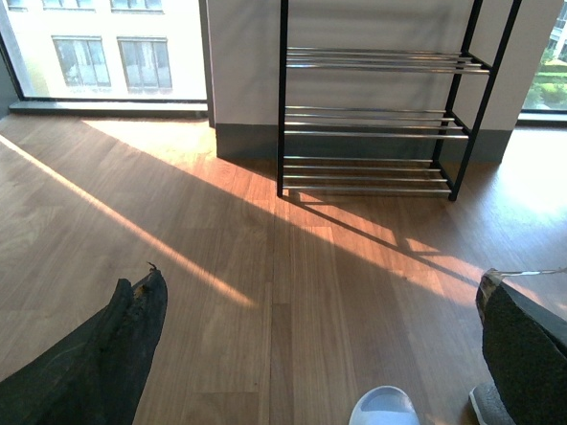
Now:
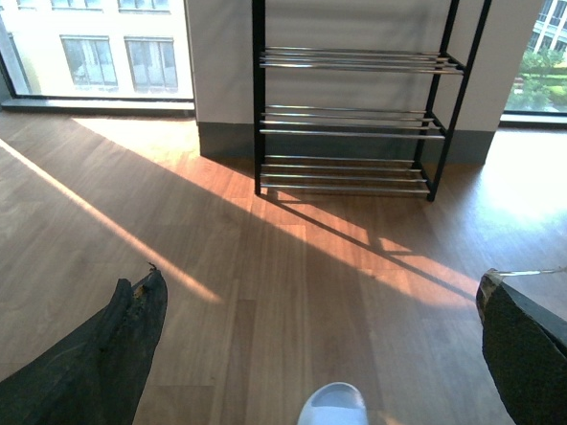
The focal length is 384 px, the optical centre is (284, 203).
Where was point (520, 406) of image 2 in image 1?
on the gripper
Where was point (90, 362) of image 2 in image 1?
on the gripper
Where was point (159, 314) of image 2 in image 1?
on the gripper
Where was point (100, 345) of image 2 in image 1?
on the gripper
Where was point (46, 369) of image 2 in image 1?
on the gripper
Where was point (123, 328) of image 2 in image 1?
on the gripper
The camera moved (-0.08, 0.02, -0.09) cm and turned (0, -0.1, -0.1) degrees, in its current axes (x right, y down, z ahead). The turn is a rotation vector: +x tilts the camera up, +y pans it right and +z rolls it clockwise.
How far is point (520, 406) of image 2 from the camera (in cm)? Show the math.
In image 1: it moves with the camera, so can't triangulate
Depth by eye ≈ 8.0 cm
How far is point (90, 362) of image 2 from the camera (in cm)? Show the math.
In image 1: it moves with the camera, so can't triangulate
Depth by eye ≈ 6.8 cm
